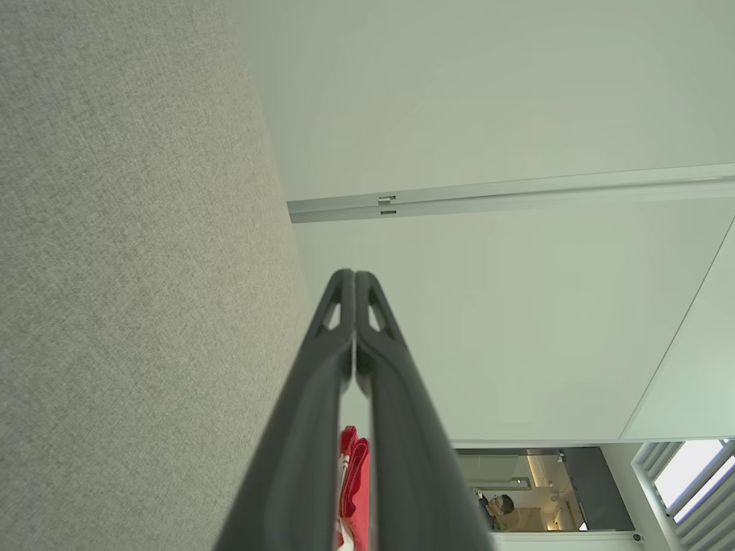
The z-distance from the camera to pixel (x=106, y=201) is 0.160 m.
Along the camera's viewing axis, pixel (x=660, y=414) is 1.282 m out.
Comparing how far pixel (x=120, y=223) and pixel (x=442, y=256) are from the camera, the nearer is pixel (x=120, y=223).
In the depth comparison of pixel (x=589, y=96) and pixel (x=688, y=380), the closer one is pixel (x=589, y=96).
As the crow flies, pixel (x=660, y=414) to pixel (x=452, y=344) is 0.791 m.
